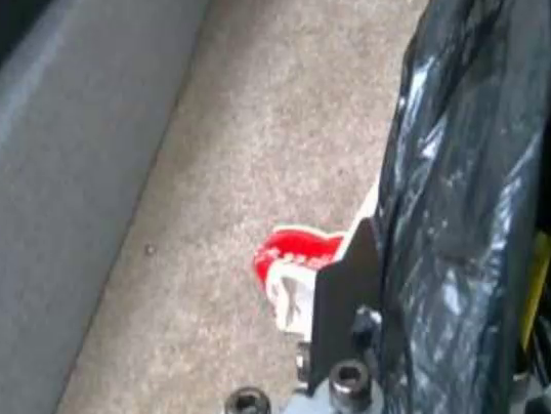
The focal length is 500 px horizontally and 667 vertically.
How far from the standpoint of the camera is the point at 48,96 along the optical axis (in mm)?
444

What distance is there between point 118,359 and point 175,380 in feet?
0.209

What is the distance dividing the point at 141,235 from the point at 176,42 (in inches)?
7.45

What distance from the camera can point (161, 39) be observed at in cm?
58.6

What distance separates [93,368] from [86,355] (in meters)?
0.019

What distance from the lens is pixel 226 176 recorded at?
526 millimetres

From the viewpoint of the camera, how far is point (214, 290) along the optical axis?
0.461 m

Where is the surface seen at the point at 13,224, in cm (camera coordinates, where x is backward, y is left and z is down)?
(-41.7, 20.7, 1.2)

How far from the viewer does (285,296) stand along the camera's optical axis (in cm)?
40.5

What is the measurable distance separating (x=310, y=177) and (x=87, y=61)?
0.221 m

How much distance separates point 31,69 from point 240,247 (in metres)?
0.205

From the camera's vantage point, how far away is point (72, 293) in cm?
47.1

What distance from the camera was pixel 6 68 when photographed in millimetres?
428

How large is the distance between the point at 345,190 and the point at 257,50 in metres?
0.208

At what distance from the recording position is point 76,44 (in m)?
0.470

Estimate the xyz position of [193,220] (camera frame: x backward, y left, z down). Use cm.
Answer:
(-51.0, 8.2, 1.1)

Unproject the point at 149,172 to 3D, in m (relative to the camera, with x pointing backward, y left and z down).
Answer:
(-0.572, 0.139, -0.028)

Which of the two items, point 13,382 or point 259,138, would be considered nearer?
point 13,382

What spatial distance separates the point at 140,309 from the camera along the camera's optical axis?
47.3 centimetres

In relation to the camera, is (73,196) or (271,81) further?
(271,81)
